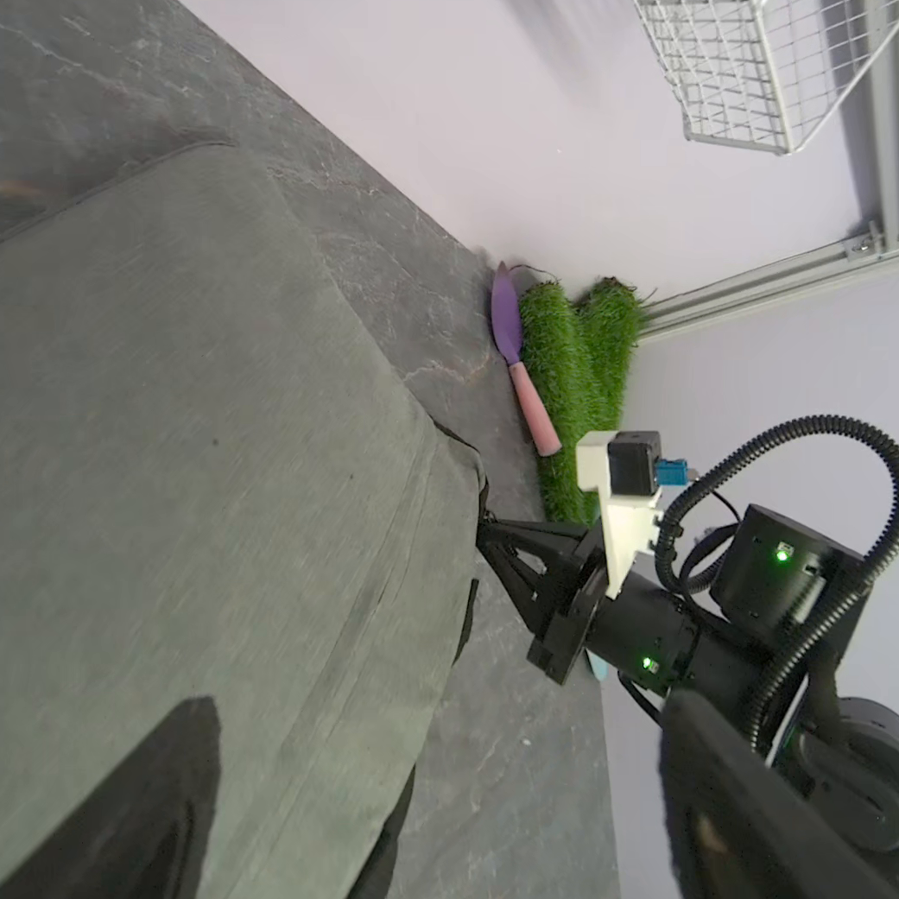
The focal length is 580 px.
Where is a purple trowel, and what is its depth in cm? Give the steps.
Location: (502, 306)
Endpoints: (494, 279), (547, 455)
Span in pixels = sqrt((547 - 494)^2 + (455 - 279)^2) = 184 px
True span: about 19.5 cm
Distance = focal length * true span / span in pixels = 580 * 19.5 / 184 = 61.5 cm
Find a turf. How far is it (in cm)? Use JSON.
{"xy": [577, 338], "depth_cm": 70.1}
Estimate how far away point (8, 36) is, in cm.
29.9
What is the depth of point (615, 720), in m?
0.69
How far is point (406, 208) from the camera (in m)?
0.56
